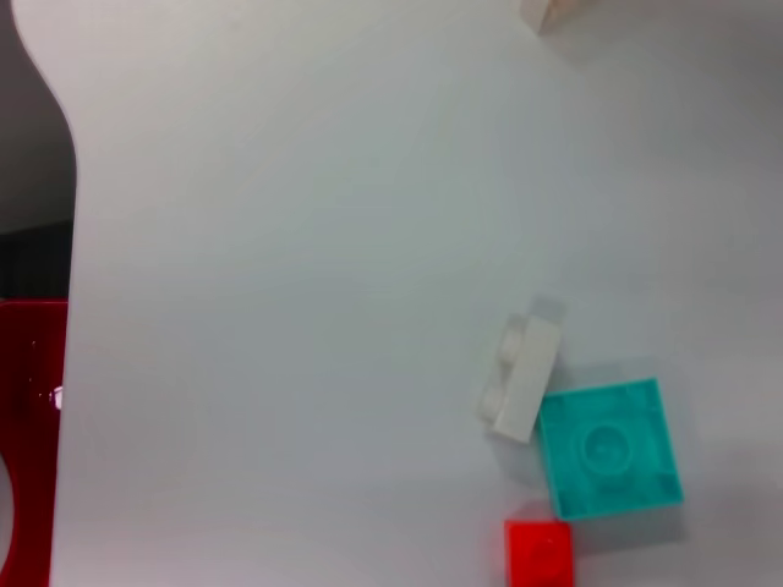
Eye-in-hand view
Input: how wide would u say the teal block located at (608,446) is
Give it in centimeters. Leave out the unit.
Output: 3.3
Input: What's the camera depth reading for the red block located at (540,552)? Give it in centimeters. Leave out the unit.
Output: 18.7
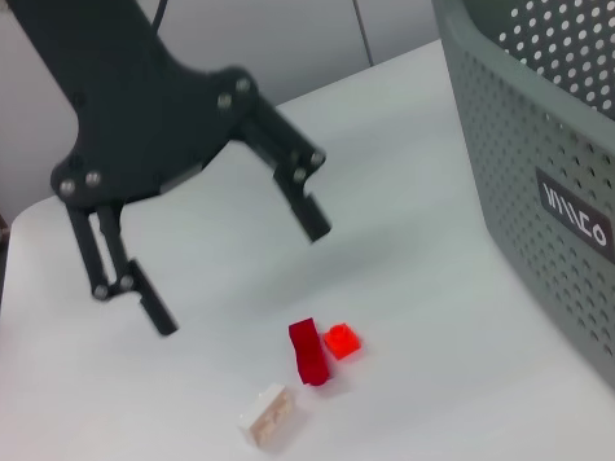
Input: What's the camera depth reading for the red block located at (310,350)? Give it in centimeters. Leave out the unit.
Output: 43.2
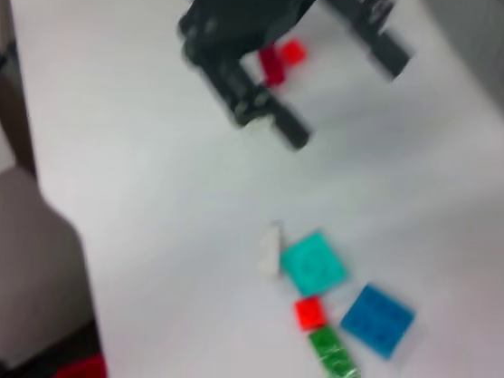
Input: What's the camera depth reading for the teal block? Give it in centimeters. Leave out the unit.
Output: 33.9
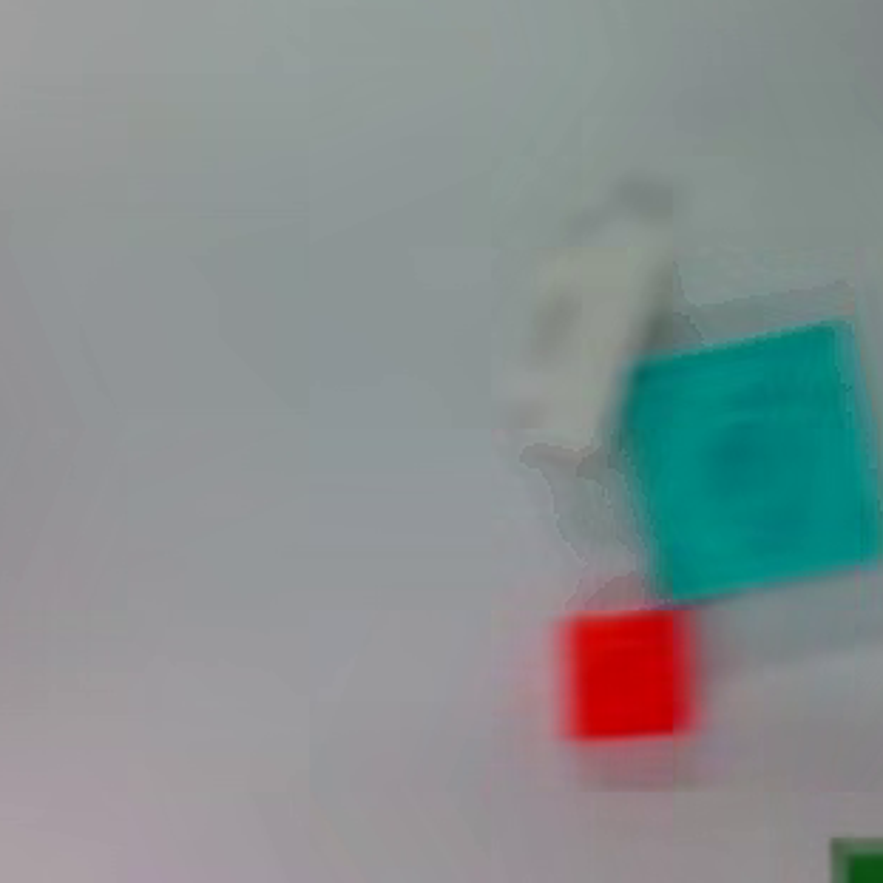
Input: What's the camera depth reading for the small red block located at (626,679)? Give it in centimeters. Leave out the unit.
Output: 22.8
